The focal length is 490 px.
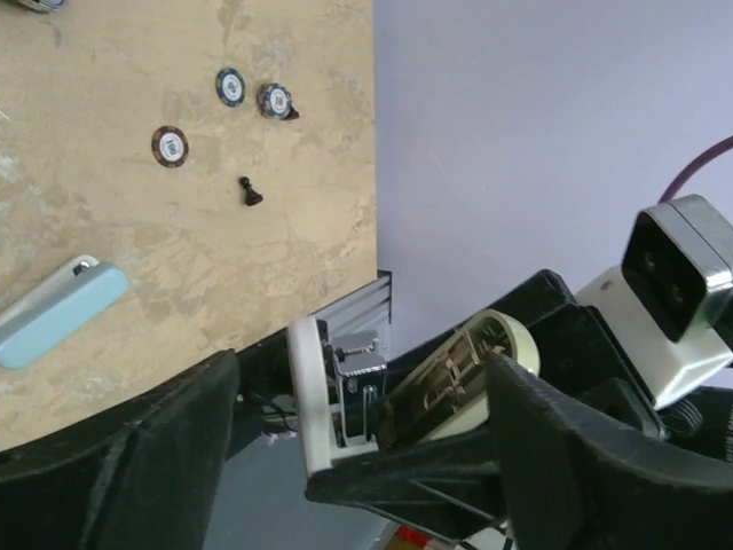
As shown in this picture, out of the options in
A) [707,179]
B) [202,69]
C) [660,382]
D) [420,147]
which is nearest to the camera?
[660,382]

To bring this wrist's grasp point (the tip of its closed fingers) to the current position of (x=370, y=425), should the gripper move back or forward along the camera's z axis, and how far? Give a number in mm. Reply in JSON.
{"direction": "forward", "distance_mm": 25}

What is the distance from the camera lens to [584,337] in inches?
7.77

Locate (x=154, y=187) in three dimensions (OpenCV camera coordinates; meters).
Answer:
(-0.203, -0.084, 0.479)

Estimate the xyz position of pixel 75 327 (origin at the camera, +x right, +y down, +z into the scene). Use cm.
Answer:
(-22.5, 4.0, 38.7)

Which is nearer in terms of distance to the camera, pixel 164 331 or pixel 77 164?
pixel 77 164

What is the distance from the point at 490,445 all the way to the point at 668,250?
0.313 feet

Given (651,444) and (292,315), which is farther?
(292,315)

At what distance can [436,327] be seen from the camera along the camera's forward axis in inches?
34.17

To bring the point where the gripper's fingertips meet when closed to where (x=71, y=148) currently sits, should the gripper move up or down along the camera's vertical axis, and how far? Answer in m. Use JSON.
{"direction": "up", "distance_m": 0.129}

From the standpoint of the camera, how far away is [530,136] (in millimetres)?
695

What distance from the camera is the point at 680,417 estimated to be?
0.222 metres

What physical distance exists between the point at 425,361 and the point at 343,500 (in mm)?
60

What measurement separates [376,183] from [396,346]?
1.003ft

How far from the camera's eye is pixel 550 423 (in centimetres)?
8.9

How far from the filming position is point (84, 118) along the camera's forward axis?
16.36 inches

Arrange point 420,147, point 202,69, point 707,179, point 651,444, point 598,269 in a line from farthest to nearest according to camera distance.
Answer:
point 420,147 → point 598,269 → point 707,179 → point 202,69 → point 651,444

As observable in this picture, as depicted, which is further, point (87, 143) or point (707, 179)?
point (707, 179)

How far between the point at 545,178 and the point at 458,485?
599mm

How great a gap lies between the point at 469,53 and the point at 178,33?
412 mm

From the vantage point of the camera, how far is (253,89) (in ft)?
1.866

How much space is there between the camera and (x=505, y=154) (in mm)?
720

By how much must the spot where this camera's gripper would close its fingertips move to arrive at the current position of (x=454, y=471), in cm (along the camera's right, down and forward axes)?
(3.3, 4.5, 2.7)

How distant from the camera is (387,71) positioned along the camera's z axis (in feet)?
2.552

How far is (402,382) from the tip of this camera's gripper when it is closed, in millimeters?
56

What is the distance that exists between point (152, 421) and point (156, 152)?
0.436 meters

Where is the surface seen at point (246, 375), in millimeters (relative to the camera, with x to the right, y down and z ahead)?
(-146, 123, 608)
